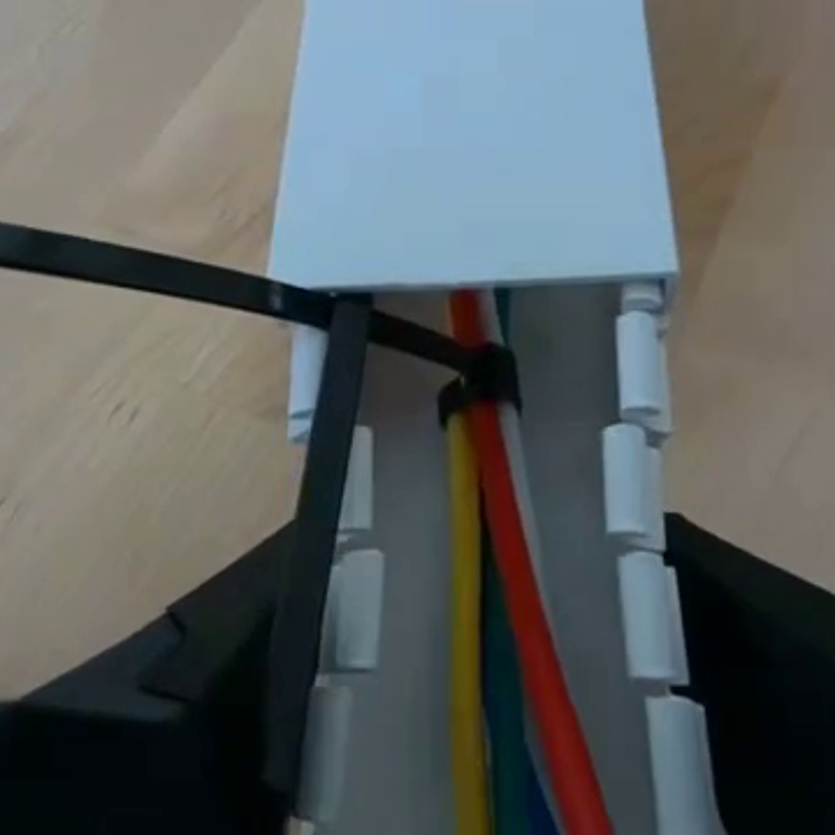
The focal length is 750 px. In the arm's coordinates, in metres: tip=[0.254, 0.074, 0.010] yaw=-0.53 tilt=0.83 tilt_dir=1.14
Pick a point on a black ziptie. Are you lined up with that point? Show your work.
Black ziptie: pixel (318, 557)
Going straight down, the gripper lands at: (497, 555)
Gap right in the picture ≈ -0.017 m
Gap up in the picture ≈ -0.011 m
Picture right, in the arm's axes = (cos(yaw), sin(yaw)) = (cos(-0.53), sin(-0.53)) = (0.863, -0.506)
Picture up, in the arm's axes = (-sin(yaw), cos(yaw)) = (0.506, 0.863)
Move = gap right * picture right + gap up * picture up = -0.017 * (0.863, -0.506) + (-0.011) * (0.506, 0.863) = (-0.020, -0.001) m
Target = tip + move = (0.254, 0.074) + (-0.020, -0.001) = (0.234, 0.073) m
Distance to move = sqrt((-0.020)^2 + (-0.001)^2) = 0.02002 m
Lined up (within 0.02 m)? 0.02002 >= 0.02, so no
